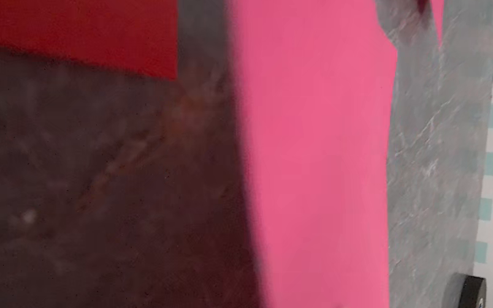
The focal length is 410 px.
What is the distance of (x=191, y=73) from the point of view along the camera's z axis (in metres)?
0.108

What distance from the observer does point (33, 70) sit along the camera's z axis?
0.085 meters

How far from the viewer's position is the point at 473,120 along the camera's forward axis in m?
0.360

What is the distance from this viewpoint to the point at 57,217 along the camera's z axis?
0.088 m

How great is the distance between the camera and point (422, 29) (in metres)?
0.225

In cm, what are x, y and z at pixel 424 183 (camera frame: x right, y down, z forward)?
(11.6, 1.7, 25.5)

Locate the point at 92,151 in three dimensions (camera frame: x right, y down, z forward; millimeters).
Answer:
(-27, 1, 92)

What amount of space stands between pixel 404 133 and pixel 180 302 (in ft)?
0.504

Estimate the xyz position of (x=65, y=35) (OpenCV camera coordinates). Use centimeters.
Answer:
(-2.8, -1.8, 8.7)

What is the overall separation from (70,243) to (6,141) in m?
0.019

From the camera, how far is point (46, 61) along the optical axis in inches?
3.39

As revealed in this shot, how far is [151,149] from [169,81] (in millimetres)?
14

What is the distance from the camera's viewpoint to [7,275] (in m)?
0.083

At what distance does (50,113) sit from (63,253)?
2.4 centimetres

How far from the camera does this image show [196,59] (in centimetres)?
10.9

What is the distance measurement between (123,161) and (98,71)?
0.016 m

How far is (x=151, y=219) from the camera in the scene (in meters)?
0.102
